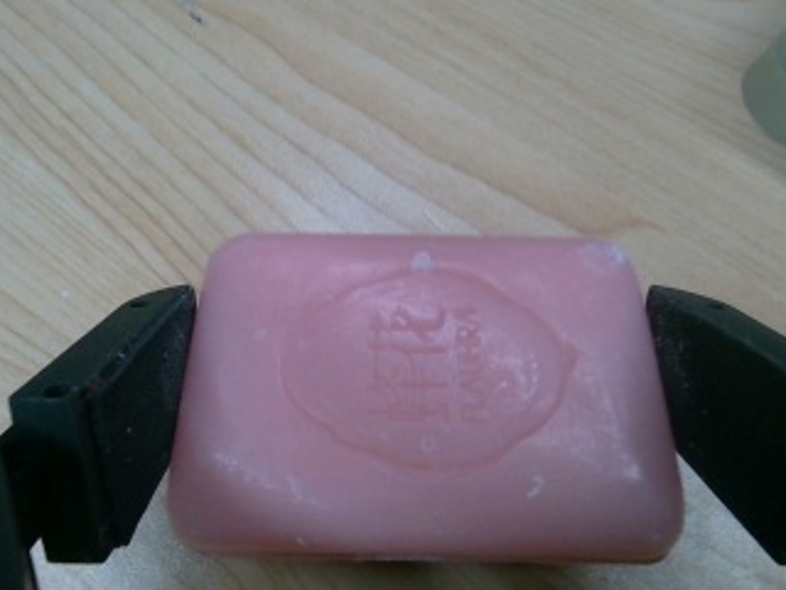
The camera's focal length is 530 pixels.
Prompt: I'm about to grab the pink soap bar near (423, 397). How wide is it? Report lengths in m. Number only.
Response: 0.045

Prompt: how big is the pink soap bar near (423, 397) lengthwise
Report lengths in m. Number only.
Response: 0.069

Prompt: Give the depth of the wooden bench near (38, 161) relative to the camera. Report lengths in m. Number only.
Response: 0.135

